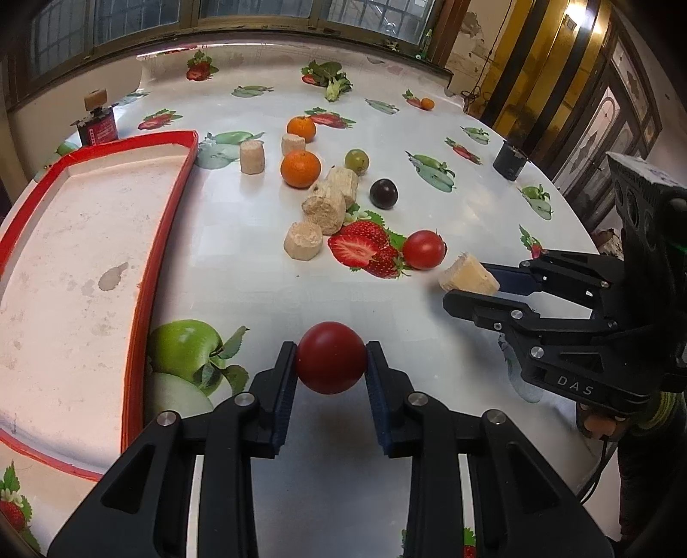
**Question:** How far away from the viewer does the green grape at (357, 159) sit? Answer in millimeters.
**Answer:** Looks like 250 mm.

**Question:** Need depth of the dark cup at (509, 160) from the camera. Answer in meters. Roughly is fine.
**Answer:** Estimated at 0.38 m.

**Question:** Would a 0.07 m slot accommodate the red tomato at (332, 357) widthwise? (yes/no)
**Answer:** Yes.

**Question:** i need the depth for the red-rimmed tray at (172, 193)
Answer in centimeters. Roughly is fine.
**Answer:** The camera is 16 cm from the red-rimmed tray at (172, 193).

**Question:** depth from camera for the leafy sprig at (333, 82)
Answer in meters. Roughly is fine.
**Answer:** 0.43 m or so.

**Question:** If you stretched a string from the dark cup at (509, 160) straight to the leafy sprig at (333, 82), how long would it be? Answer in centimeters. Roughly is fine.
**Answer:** 38 cm

